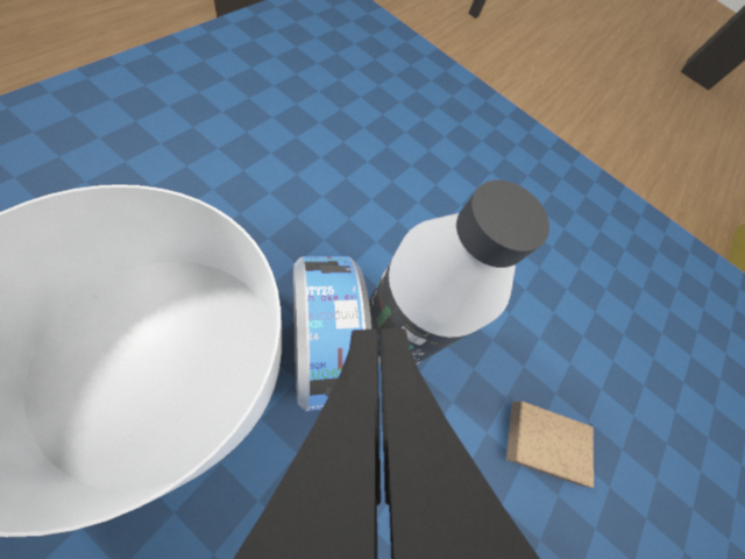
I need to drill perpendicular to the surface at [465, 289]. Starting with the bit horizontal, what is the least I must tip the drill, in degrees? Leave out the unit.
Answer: 28
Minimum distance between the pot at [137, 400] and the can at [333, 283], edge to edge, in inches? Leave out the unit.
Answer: 0.3
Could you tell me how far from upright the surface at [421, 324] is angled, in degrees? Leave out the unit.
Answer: 0
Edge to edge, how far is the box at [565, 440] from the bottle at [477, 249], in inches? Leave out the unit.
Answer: 2.8
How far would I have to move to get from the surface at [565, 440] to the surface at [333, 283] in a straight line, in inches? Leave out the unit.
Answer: 7.7
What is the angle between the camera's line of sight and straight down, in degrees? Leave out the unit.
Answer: 27
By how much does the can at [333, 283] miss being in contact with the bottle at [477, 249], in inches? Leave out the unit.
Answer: 0.4
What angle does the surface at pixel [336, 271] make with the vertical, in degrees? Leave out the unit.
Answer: 62
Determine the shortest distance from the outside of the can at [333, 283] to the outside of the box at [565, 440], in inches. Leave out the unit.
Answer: 4.5
